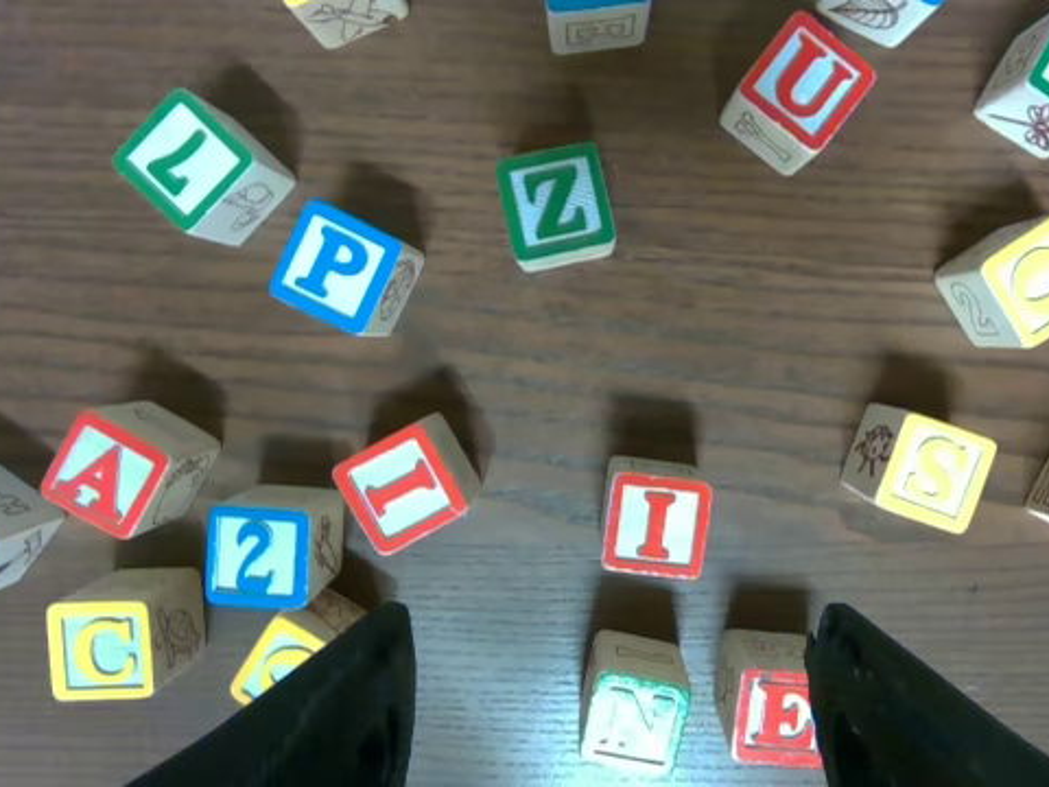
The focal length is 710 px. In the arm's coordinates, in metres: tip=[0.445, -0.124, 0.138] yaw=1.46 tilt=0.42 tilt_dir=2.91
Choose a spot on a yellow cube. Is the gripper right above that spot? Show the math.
Yellow cube: at (918, 462)
Going straight down, the gripper lands at: (579, 475)
Offset right in the image ≈ 0.101 m
Offset up in the image ≈ 0.009 m
Image right, in the arm's axes = (cos(yaw), sin(yaw)) = (cos(1.46), sin(1.46)) = (0.111, 0.994)
Image up, in the arm's axes = (-sin(yaw), cos(yaw)) = (-0.994, 0.111)
Move = offset right · image right + offset up · image up = 0.101 · (0.111, 0.994) + 0.009 · (-0.994, 0.111) = (0.002, 0.101) m
Target = tip + move = (0.445, -0.124) + (0.002, 0.101) = (0.447, -0.023) m
Distance to move = √(0.002² + 0.101²) = 0.101 m
Lined up (within 0.02 m)? 0.101 ≥ 0.02, so no
